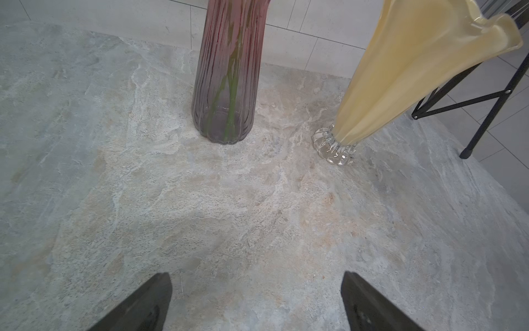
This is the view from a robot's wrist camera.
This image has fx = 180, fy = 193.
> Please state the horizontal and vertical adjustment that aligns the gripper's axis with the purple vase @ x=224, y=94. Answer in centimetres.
4.5 left, 6.2 up
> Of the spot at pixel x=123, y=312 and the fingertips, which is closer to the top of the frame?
the fingertips
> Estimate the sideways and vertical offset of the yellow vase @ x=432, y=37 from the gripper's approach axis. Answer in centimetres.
17.5 right, 11.7 up
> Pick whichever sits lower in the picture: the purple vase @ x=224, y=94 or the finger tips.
the finger tips
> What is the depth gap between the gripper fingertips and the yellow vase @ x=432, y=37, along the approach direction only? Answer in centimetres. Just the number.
16.0
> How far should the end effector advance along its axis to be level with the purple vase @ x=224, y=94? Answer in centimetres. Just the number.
20.4
